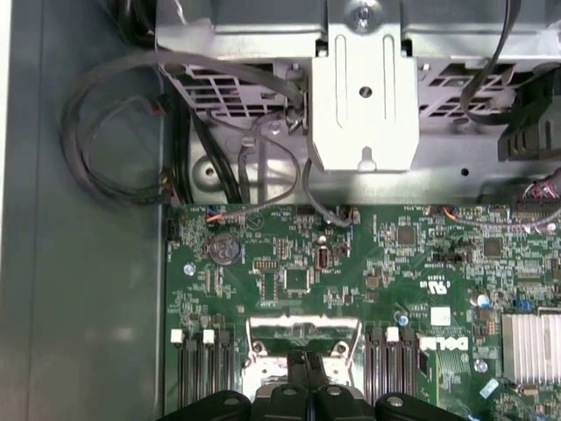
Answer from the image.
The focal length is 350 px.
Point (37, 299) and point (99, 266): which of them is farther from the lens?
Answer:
point (99, 266)
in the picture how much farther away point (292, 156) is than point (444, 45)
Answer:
9.0cm
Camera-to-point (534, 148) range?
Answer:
16.5cm
